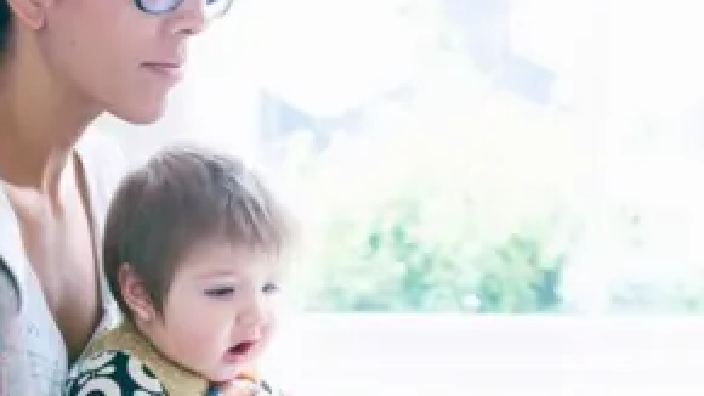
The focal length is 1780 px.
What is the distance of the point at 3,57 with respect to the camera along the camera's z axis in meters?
1.60

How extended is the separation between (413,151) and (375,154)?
71 mm

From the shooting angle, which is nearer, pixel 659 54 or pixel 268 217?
pixel 268 217

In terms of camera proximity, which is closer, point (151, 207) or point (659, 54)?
point (151, 207)

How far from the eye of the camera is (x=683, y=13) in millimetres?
3201

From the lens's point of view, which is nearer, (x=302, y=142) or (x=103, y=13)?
(x=103, y=13)

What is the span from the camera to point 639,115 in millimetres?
3201

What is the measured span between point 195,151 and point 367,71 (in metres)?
1.66

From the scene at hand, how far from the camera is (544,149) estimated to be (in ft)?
10.6

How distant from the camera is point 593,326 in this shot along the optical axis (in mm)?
3137

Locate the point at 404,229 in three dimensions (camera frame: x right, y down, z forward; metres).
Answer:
(0.09, 0.06, 3.24)

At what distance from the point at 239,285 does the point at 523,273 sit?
5.59 feet

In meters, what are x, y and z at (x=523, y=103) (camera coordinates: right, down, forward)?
(0.31, -0.17, 3.22)

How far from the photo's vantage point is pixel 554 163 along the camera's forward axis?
3.22 meters

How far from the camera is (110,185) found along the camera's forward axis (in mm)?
1818

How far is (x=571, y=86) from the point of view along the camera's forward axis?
321 cm

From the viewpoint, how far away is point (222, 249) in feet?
5.08

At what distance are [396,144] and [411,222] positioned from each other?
145 millimetres

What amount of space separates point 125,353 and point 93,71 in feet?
0.83

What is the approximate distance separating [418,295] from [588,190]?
358 millimetres

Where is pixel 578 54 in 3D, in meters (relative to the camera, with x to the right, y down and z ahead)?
(0.41, -0.26, 3.21)
